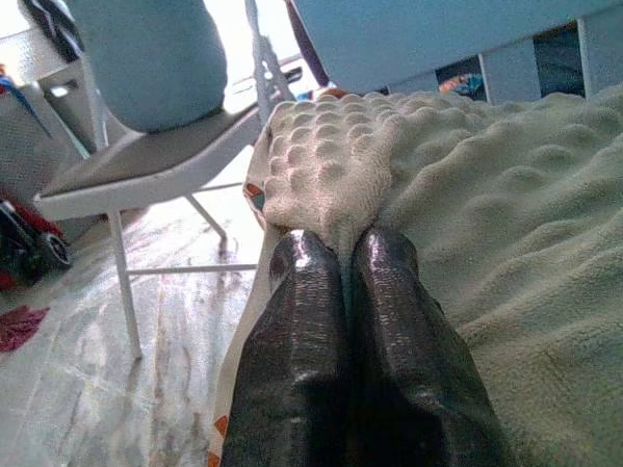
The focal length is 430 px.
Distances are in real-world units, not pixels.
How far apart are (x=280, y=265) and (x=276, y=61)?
30.07 inches

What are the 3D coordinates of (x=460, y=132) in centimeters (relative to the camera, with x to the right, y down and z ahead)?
(5.3, -3.6, 14.9)

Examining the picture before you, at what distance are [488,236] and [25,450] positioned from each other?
3.486 feet

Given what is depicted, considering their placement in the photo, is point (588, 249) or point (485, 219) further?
point (485, 219)

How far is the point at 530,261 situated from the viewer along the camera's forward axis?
0.309ft

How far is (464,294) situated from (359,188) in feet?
0.121

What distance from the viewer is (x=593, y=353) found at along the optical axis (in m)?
0.070

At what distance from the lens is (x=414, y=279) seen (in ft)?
0.246

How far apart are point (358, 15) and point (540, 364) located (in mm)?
384

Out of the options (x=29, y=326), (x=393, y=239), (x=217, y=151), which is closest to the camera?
(x=393, y=239)

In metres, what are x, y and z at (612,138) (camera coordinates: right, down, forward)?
(0.098, -0.031, 0.137)

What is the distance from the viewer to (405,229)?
4.33 inches

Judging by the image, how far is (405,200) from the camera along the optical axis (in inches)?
4.48

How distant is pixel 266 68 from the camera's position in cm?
76.9

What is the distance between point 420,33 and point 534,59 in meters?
0.112

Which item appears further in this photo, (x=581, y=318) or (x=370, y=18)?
(x=370, y=18)

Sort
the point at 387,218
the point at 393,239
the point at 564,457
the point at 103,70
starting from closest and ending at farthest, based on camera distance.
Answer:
the point at 564,457 → the point at 393,239 → the point at 387,218 → the point at 103,70

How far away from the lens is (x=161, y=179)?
591 millimetres

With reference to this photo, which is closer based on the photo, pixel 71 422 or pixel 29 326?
pixel 71 422

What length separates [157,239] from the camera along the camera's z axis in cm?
136.9

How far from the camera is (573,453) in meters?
0.064

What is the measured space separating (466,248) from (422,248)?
11mm

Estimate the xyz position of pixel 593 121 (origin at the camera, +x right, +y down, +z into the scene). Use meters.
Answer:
(0.096, -0.038, 0.144)
